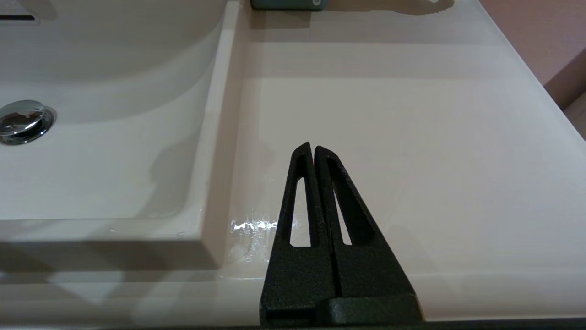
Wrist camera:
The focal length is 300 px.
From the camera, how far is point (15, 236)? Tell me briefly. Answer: The depth is 7.6 in.
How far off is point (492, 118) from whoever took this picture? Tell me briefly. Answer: The camera is 12.7 in from point (492, 118).
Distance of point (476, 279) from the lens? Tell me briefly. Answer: Estimated at 8.9 in.
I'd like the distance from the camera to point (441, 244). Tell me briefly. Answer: It's roughly 9.5 in from the lens.
